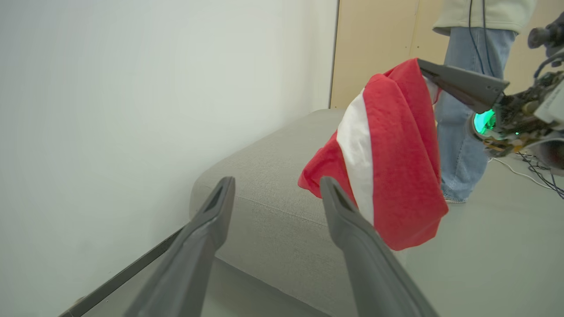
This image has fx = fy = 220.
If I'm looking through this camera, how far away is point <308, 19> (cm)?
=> It's 128.6 centimetres away.
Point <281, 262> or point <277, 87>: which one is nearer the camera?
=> Closer: point <281, 262>
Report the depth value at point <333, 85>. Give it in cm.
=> Roughly 172.7 centimetres.
